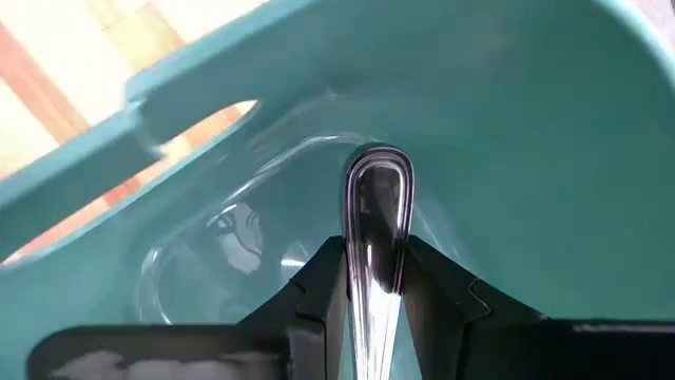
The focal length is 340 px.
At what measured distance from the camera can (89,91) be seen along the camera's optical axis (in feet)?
0.473

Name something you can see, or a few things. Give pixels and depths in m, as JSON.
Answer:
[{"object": "silvery metal handle", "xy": [378, 227], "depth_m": 0.099}]

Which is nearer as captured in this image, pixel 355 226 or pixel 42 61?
pixel 355 226

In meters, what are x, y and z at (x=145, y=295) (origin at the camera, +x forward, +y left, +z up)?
(0.152, 0.090, -0.047)

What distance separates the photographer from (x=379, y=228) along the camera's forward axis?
0.099 meters

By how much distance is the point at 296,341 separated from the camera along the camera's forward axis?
38mm

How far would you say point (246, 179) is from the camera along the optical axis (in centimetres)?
15.1

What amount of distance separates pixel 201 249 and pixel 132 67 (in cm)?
8.5

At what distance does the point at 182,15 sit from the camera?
0.477 feet

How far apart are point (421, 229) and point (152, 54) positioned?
0.476 feet

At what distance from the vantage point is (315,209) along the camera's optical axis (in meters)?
0.159

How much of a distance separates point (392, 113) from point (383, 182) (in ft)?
0.195

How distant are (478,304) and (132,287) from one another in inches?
5.80

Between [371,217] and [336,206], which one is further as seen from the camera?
[336,206]

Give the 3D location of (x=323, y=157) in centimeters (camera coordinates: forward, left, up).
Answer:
(15.5, 0.9, 1.5)

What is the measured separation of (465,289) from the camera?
0.228ft

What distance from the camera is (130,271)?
146 millimetres
